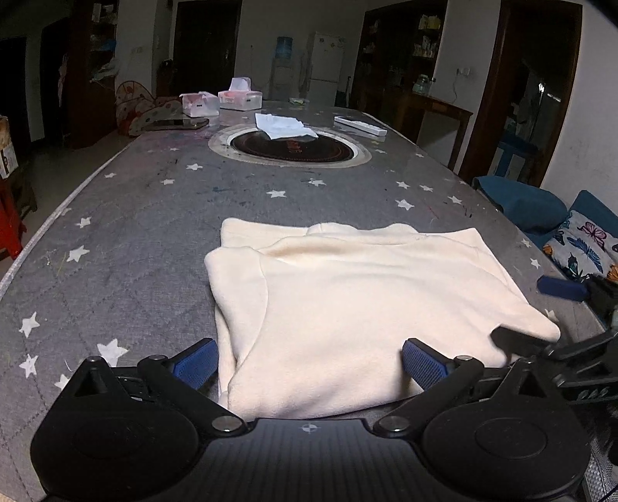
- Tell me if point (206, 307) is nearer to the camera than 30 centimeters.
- Yes
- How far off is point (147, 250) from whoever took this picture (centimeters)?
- It's 23.0 centimeters away.
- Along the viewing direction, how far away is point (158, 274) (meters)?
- Point (158, 274) sits about 0.209 meters away.
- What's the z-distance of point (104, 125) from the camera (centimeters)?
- Approximately 267.2 centimeters.
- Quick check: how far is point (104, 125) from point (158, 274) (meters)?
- Around 4.057 meters.
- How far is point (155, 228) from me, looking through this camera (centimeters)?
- Close to 25.5 centimeters.
